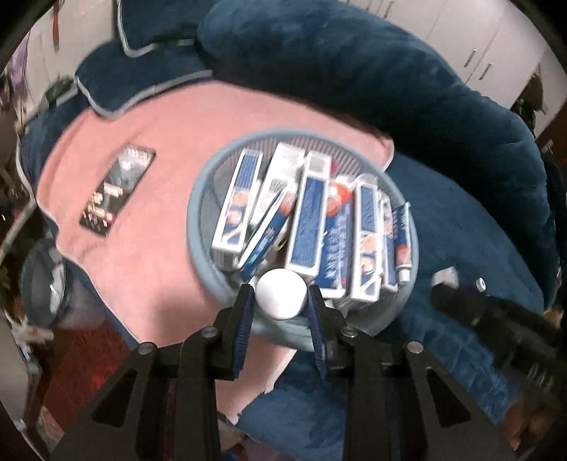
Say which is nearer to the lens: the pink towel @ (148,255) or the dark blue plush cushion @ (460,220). The pink towel.
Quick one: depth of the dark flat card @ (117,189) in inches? 9.5 inches.
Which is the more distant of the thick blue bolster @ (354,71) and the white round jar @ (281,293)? The thick blue bolster.
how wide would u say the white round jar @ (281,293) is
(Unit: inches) 1.1 inches.
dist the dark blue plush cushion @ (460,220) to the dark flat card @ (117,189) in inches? 26.2 inches.
